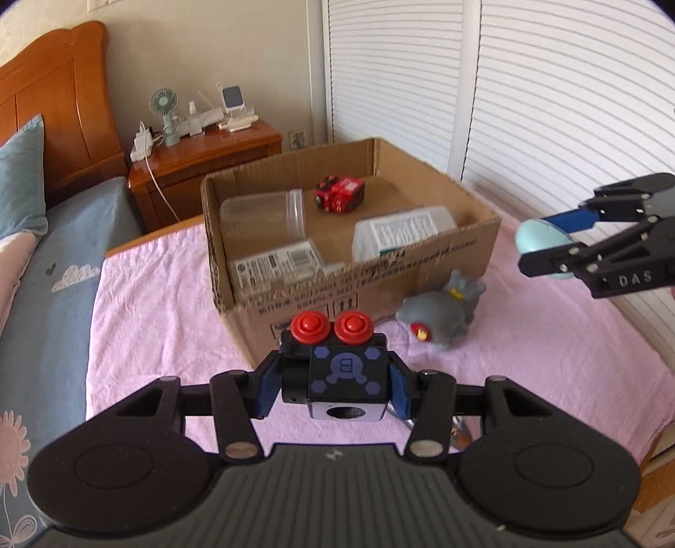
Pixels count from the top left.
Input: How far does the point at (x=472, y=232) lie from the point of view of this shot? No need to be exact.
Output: around 25 cm
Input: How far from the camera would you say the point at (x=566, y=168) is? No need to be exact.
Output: around 42 cm
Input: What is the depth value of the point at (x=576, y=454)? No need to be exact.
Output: around 5 cm
